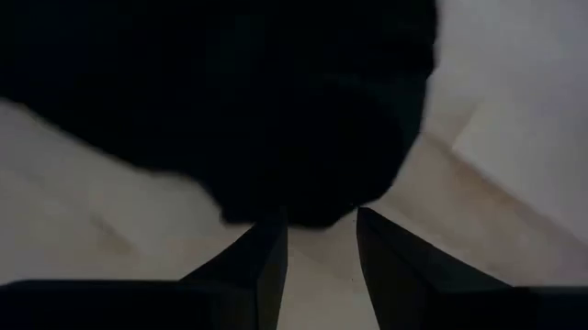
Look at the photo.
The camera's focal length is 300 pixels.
What's the camera's distance to the spot at column 28, row 113 (centimeters)?
15.7
What's the camera's distance to the spot at column 89, row 269 (centimeters)?
14.8
What's the camera's distance to the spot at column 523, row 63 (centimeters)?
17.1
What's the camera's distance to the spot at column 331, row 226 (centimeters)?
15.6
What's the camera's distance to the spot at column 518, row 114 (centimeters)?
16.7
What's the camera's distance to the spot at column 385, row 195 (centimeters)?
15.9
I want to know how far the spot at column 18, row 32 is from the camera. Measure in centimeters.
16.0
Estimate the real-world distance between the spot at column 518, row 114 and the spot at column 523, row 63. Measure in centimeters.
3.1
